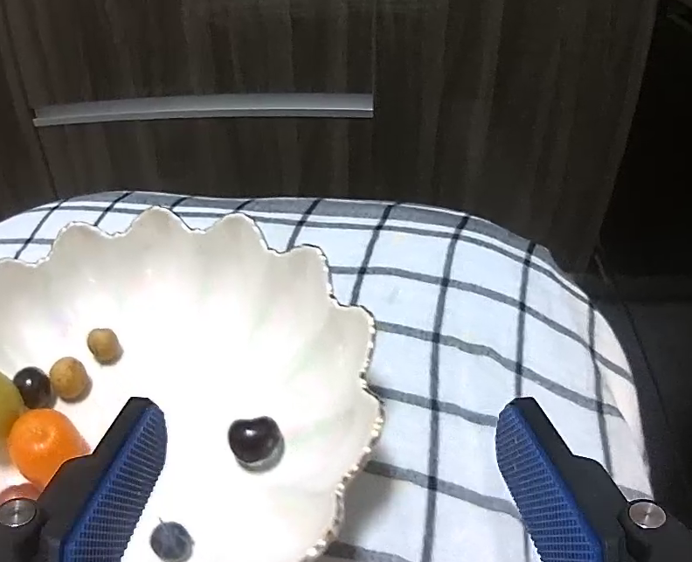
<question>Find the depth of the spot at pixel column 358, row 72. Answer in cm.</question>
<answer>Roughly 73.6 centimeters</answer>
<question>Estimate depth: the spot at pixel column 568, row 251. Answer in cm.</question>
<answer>Roughly 92.1 centimeters</answer>
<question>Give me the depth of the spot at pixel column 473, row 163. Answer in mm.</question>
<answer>Roughly 830 millimeters</answer>
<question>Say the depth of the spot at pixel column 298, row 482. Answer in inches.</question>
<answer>Roughly 10.5 inches</answer>
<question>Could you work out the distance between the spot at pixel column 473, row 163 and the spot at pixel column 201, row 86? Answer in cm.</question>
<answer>Roughly 44.1 centimeters</answer>
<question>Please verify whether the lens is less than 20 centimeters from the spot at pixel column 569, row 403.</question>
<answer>No</answer>
